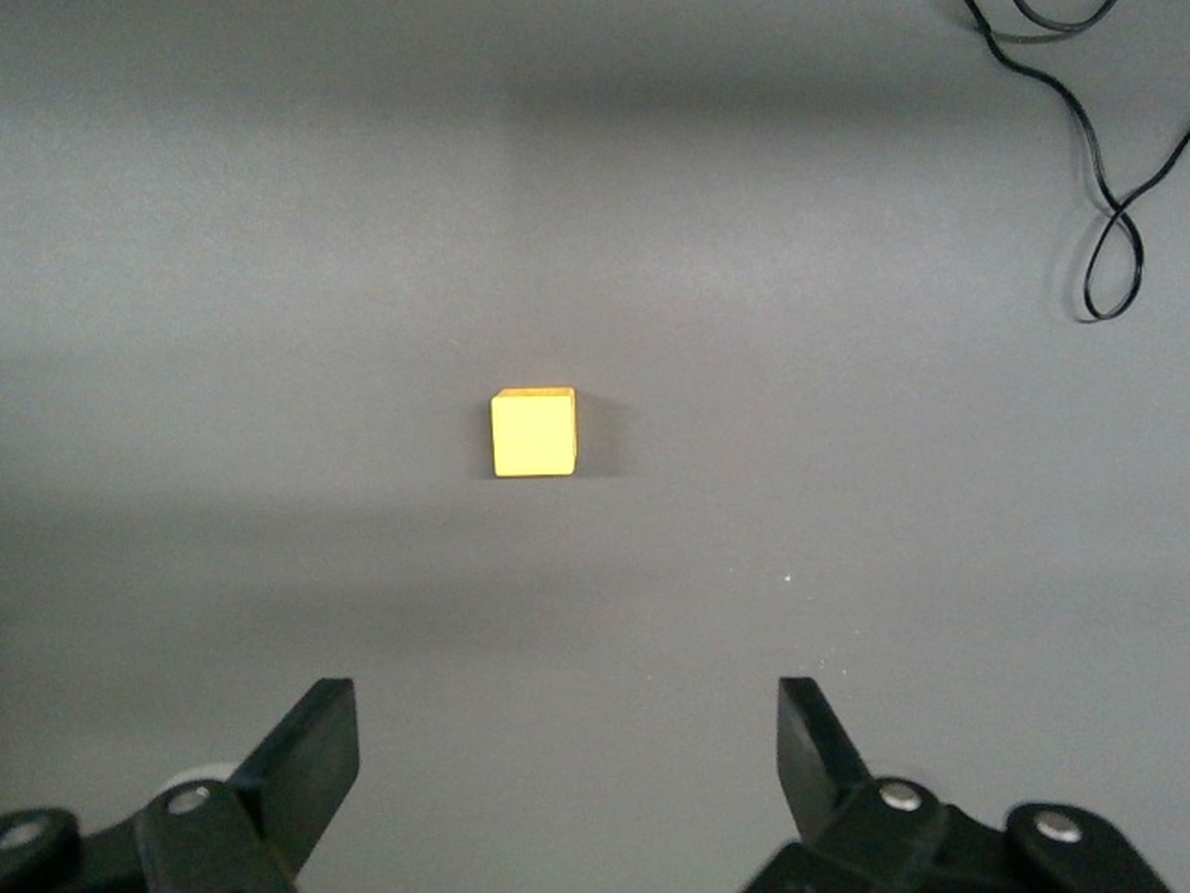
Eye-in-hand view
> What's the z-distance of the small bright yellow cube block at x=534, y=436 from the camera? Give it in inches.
17.8 inches.
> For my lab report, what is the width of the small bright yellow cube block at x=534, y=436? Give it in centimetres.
5.1 centimetres.
